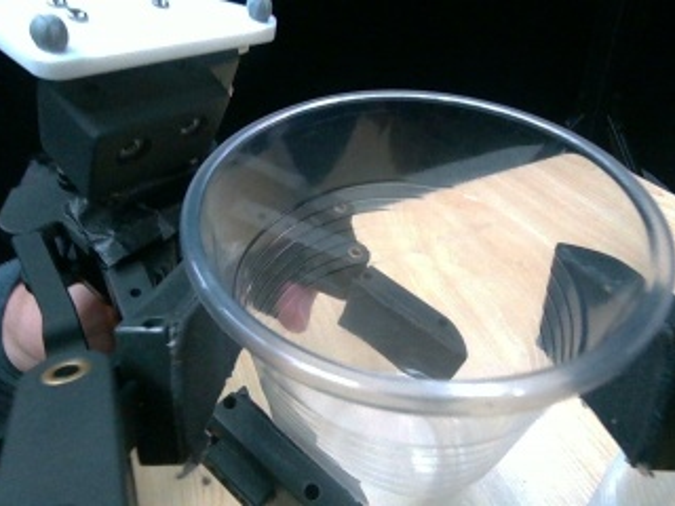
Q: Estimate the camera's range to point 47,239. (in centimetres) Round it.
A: 13 cm from the camera.
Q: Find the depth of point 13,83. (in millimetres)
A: Roughly 719 mm.
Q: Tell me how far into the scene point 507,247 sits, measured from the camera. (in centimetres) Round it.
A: It's roughly 12 cm from the lens.
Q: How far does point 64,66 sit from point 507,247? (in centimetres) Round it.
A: I'd say 11 cm.
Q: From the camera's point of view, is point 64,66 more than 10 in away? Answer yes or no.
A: no
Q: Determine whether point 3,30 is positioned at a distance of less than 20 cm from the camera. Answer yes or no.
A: yes
